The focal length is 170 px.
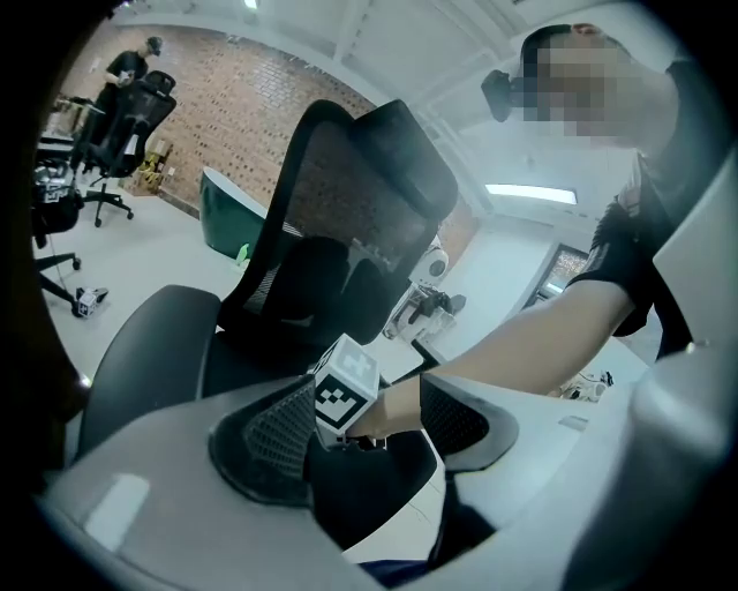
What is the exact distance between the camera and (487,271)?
2.49 m

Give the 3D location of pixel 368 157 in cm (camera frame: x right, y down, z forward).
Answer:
(-0.3, -31.0, 33.8)

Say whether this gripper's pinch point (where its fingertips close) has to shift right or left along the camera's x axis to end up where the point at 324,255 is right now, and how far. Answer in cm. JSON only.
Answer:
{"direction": "left", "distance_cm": 11.3}

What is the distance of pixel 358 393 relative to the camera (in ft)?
0.55

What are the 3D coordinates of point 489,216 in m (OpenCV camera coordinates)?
(2.224, -1.439, 2.716)

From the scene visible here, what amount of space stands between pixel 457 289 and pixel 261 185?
10.772ft

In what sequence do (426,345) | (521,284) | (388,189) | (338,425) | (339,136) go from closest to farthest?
(338,425) < (339,136) < (388,189) < (426,345) < (521,284)

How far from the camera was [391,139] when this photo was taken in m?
0.32

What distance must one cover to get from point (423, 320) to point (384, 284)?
84.35 inches

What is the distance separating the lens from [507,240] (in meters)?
2.35

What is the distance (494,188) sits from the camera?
181.4 centimetres

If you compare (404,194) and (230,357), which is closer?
(230,357)

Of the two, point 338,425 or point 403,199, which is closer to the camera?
point 338,425

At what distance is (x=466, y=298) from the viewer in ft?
8.63

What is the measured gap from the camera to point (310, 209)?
0.33 meters

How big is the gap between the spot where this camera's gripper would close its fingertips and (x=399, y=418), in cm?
13.4

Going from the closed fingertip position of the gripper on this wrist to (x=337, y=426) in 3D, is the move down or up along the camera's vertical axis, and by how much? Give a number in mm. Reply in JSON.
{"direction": "down", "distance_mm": 101}

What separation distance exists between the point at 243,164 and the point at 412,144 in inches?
90.48

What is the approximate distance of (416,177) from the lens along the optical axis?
40.2cm

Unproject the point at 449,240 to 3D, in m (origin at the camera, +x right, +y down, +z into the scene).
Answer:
(1.397, -0.936, 2.849)

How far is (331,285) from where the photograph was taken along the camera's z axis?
437 mm

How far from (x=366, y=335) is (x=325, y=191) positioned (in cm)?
44.2

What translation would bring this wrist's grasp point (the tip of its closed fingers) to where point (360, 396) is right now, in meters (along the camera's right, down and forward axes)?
(-0.018, 0.055, 0.058)

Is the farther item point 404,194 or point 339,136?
point 404,194

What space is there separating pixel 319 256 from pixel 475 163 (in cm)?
279.1

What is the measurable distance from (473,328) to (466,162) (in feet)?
7.94

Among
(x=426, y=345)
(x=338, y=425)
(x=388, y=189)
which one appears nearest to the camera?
(x=338, y=425)
